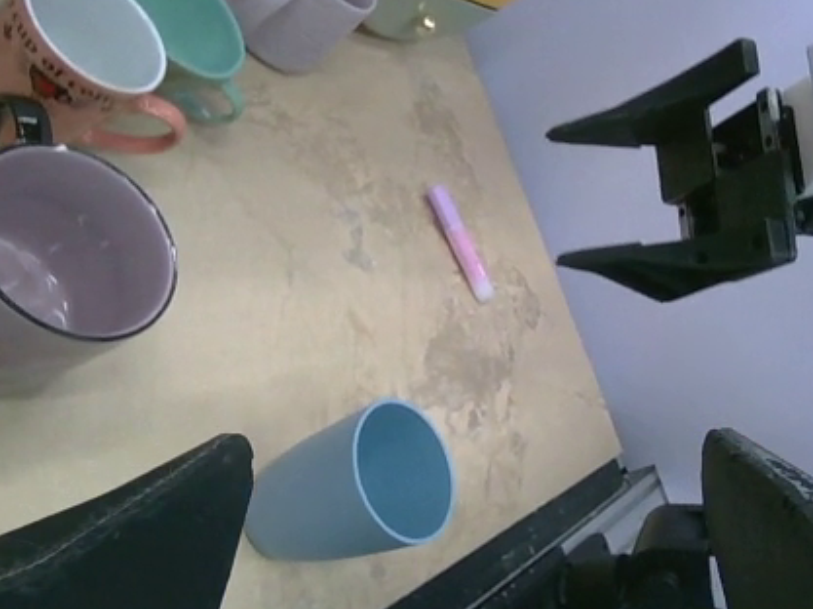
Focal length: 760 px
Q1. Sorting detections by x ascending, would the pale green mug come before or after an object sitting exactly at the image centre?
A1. before

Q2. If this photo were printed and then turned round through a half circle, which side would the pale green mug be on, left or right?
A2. right

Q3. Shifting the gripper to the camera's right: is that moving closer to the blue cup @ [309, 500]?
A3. no

